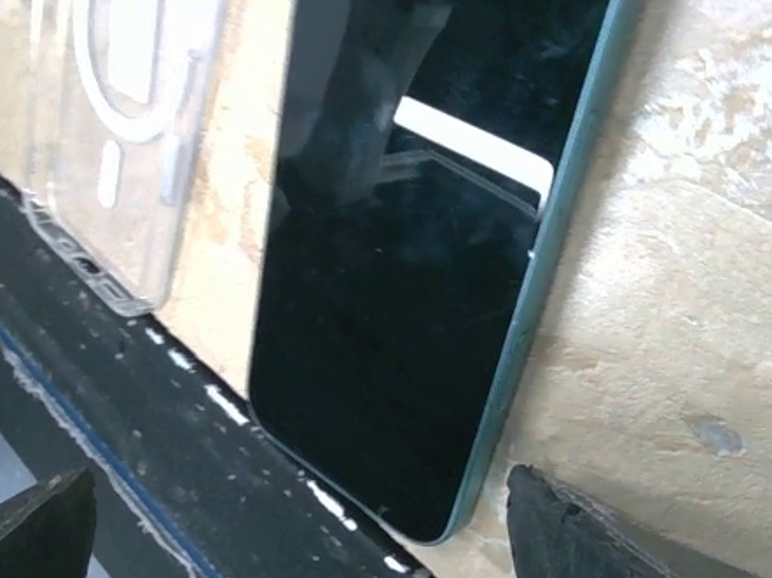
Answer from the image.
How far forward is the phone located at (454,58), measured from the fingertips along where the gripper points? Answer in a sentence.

The along-axis distance from the fingertips to the phone located at (454,58) works out to 5.5 centimeters.

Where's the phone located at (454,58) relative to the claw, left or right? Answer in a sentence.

The side of the gripper that the phone located at (454,58) is on is the right.

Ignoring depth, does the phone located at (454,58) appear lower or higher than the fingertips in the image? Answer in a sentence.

The phone located at (454,58) is higher in the image.

